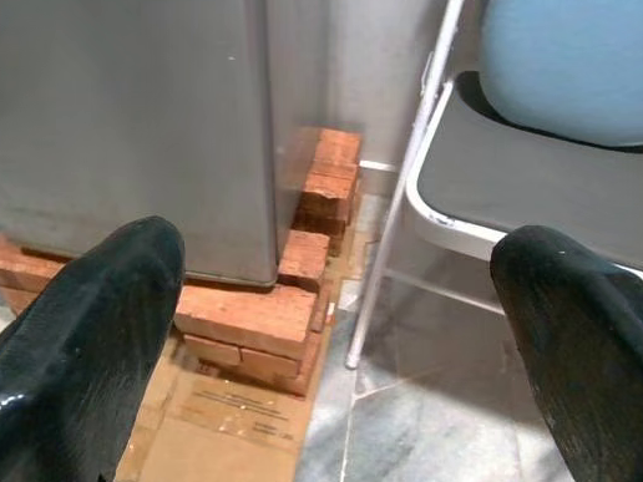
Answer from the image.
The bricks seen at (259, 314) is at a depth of 30 in.
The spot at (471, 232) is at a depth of 23 in.
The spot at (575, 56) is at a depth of 25 in.
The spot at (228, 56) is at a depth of 18 in.
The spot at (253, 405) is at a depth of 34 in.
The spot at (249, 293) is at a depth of 31 in.
